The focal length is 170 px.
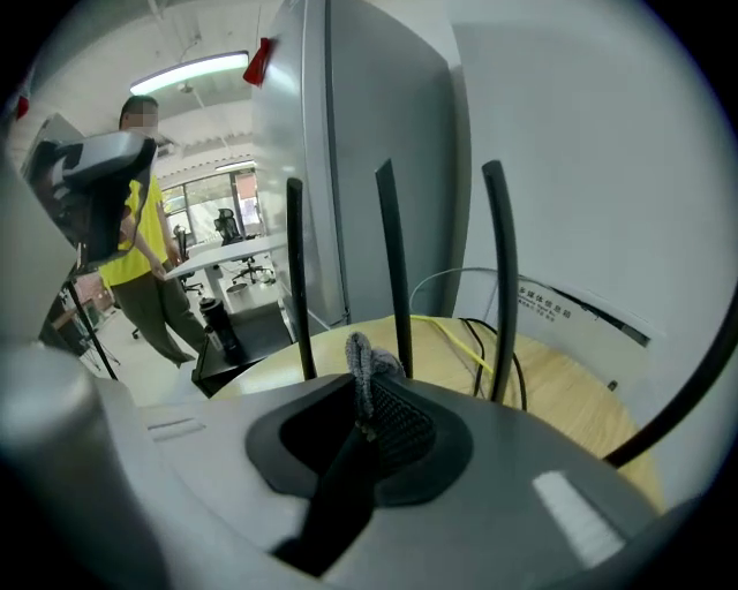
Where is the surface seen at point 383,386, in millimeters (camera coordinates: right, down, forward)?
(9, 53, 87)

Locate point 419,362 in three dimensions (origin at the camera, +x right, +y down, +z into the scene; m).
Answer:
(0.068, 0.095, 0.212)

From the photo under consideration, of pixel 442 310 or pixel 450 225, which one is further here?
pixel 442 310

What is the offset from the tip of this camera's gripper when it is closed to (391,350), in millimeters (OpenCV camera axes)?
(41, 33, 130)

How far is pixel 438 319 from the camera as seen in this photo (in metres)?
0.28

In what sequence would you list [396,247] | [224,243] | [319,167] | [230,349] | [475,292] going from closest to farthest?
[396,247] → [319,167] → [475,292] → [230,349] → [224,243]

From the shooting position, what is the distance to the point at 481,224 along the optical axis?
30.2cm

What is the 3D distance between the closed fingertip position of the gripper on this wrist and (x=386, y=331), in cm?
17.2

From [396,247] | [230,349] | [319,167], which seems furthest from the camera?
[230,349]

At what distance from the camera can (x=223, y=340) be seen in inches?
18.62

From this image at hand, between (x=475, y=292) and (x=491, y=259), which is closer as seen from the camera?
(x=491, y=259)

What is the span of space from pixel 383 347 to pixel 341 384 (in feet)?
0.53

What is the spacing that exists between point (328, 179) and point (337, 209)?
50mm

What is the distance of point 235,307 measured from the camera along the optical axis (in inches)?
53.66

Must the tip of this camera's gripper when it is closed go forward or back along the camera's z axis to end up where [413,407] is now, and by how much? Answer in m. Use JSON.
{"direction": "back", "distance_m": 0.041}

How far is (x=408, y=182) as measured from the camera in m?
0.36

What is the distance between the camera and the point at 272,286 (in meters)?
2.10

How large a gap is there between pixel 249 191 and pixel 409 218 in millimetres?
4147

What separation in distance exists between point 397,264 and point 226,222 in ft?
9.80

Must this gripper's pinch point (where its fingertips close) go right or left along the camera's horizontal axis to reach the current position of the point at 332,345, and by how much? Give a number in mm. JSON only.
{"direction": "left", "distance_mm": 44}

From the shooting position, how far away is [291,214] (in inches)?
3.64

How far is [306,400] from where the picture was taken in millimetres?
68

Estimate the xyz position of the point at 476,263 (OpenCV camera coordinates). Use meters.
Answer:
(0.236, -0.057, 0.335)

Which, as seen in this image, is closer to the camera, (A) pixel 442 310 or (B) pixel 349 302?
(B) pixel 349 302

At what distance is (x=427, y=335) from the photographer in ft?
0.84

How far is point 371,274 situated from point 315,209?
0.18 metres

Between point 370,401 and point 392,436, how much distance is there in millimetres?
24
